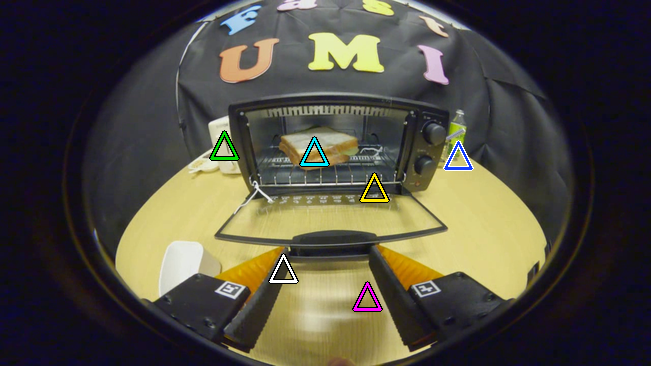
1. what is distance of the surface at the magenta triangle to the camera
0.132 meters.
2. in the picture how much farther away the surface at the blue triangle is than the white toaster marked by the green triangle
0.130 meters.
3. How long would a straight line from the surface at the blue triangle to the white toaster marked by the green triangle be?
0.688 meters.
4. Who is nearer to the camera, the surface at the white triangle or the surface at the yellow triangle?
The surface at the white triangle.
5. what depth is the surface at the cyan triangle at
0.230 meters.
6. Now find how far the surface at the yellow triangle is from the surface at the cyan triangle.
0.126 meters.
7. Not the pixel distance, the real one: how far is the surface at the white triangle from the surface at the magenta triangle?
0.092 meters.
